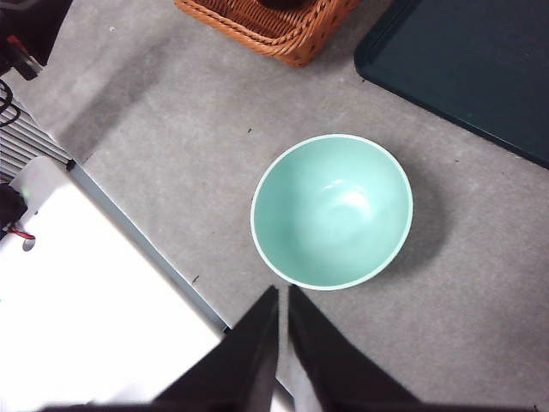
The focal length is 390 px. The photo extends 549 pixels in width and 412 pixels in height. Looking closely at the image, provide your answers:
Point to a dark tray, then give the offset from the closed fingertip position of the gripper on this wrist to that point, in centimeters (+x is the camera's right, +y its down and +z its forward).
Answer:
(468, 64), offset (16.1, -15.1, 21.3)

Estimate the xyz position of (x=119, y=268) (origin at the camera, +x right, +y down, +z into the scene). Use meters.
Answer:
(-0.163, 0.064, 0.392)

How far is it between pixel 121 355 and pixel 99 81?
349 mm

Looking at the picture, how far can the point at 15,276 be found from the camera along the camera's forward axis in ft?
1.433

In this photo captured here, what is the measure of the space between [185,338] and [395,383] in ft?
0.992

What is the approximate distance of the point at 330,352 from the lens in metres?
0.081

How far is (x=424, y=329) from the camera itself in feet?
0.924

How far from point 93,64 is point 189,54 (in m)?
0.154

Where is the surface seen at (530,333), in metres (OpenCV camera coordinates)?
(0.166, 0.086, 0.259)

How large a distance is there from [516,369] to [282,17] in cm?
38.9

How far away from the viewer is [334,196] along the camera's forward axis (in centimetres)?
33.0

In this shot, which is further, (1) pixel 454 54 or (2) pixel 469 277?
(1) pixel 454 54

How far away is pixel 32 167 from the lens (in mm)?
494

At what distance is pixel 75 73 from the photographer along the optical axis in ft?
1.747

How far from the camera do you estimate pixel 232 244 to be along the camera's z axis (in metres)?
0.360

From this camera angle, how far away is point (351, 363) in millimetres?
77

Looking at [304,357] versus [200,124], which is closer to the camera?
[304,357]

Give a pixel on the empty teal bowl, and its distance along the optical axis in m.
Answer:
(331, 211), 0.330 m

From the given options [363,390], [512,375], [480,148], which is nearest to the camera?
[363,390]
